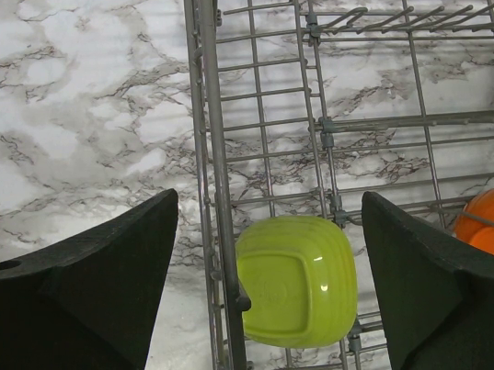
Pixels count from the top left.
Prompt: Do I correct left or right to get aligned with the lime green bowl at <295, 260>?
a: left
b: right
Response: b

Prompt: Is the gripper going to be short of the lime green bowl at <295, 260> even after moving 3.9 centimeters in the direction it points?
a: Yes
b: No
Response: b

